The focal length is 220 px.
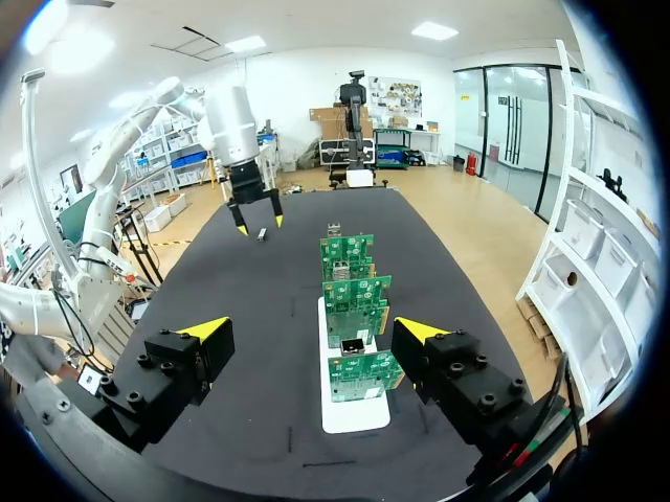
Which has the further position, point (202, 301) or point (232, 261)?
point (232, 261)

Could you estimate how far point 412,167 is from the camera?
3.718 metres

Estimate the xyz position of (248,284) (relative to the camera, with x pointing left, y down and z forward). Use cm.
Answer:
(14.3, 8.1, 41.7)

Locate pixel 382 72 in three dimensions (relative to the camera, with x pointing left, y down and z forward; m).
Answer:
(-1.175, -3.288, 3.171)

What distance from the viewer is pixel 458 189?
2.750m

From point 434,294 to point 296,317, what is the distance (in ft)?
0.804

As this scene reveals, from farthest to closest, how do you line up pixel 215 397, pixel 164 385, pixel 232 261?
pixel 232 261 → pixel 215 397 → pixel 164 385

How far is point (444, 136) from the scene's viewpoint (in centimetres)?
380.8

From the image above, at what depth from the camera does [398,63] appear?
9.949ft

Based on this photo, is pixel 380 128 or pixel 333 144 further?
pixel 380 128

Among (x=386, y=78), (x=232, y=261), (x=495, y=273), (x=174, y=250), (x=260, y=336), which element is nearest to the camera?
(x=260, y=336)

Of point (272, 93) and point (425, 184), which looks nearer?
point (425, 184)

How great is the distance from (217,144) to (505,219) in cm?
292.1

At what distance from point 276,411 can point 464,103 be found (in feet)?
17.364

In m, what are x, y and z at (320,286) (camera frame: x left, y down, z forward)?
(0.001, 0.077, 0.404)

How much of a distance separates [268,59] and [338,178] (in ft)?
9.535

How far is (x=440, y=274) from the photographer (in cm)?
39.1

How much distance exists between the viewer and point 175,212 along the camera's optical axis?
282.7 centimetres

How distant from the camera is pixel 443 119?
360.8 centimetres

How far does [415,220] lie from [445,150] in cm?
465.2

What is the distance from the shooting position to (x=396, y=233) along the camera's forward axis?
52.9 centimetres

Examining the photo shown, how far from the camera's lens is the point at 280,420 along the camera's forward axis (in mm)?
201

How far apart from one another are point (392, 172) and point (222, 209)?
3361mm
